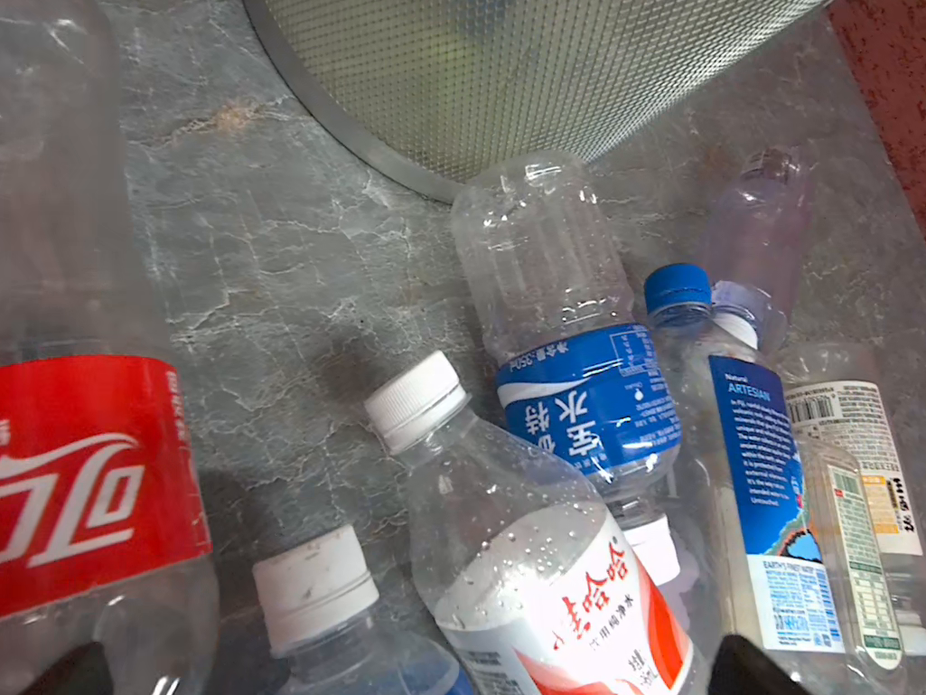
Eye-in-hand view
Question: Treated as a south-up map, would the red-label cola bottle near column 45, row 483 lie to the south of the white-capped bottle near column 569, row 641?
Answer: Yes.

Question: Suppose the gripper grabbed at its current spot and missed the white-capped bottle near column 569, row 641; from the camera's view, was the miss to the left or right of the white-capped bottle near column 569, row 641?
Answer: Left.

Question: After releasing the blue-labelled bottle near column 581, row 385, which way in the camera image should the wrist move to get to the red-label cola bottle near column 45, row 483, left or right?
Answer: Left.

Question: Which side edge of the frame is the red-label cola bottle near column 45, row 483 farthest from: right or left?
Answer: Right.

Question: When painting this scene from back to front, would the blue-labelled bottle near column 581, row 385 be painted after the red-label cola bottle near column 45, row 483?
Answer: No.

